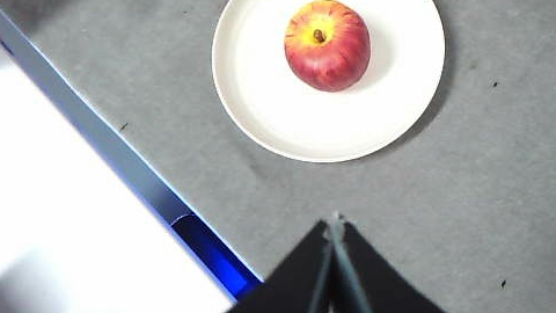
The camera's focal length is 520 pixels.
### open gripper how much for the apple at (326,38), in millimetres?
70 mm.

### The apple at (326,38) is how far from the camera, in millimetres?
409 mm.

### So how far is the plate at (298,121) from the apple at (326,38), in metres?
0.080 m.

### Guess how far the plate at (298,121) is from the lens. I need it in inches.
17.7 in.

